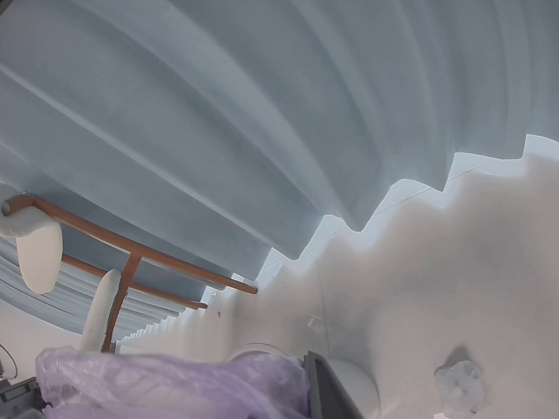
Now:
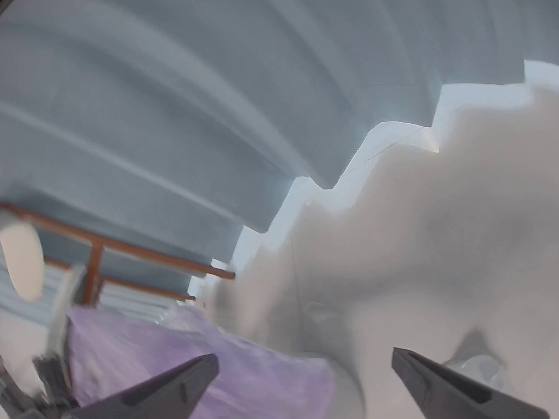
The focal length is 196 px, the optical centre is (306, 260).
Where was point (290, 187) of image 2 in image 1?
[319, 222]
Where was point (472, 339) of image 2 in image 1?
[460, 351]
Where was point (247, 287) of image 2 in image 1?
[270, 302]
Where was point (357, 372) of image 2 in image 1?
[374, 375]
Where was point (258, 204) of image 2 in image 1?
[292, 234]
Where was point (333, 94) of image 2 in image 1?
[371, 156]
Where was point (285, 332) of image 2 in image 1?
[311, 344]
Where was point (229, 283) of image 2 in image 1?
[250, 297]
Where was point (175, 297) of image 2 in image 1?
[187, 304]
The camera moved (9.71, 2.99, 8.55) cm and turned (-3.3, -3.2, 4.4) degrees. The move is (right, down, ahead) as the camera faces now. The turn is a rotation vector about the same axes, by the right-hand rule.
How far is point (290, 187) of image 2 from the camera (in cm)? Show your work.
Match in image 1: (319, 222)
Lens distortion: small
With the camera's turn undone = (319, 222) rotated by (3.3, 3.2, -4.4) degrees = (327, 209)
Parallax in x = 327 - 290 = 37 px
Pixels from centre = 327 - 306 = 21 px
Depth = (focal length * move right - pixels from centre * move ahead) / parallax = (196 * 9.71 - 21 * 8.55) / 37 = (1903.16 - 179.55) / 37 = 1723.61 / 37 = 46.6 cm
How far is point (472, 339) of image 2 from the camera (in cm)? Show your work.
Match in image 1: (460, 351)
Lens distortion: too large to triangulate
Depth by eye: about 18.9 cm
